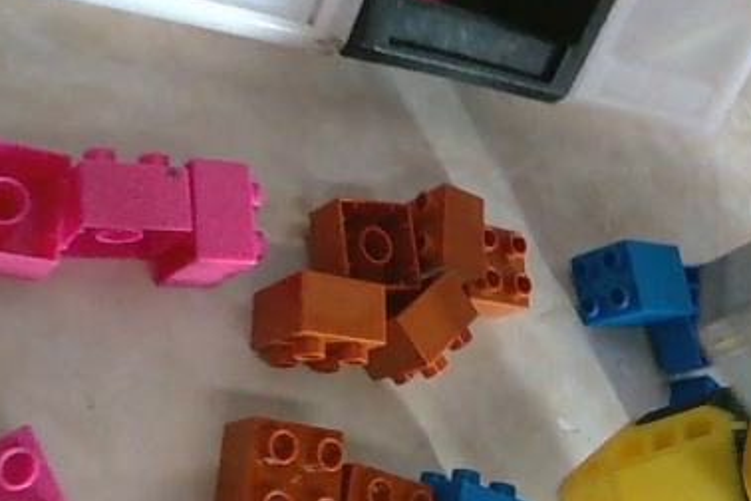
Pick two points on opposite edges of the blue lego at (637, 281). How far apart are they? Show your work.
Actual size ≈ 4.9 cm
Opposite edges: (577, 291), (684, 274)
Size in pixels = √((684 - 577)² + (291 - 274)²) = 108 px
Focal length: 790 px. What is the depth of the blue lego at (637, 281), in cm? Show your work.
Depth = focal length · actual size / size in pixels = 790 · 4.9 / 108 = 35.8 cm
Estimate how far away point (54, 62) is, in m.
0.25
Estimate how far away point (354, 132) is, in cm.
31.3
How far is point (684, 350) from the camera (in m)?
0.36
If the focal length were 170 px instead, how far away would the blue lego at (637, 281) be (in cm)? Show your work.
Depth = focal length · actual size / size in pixels = 170 · 4.9 / 108 = 7.7 cm
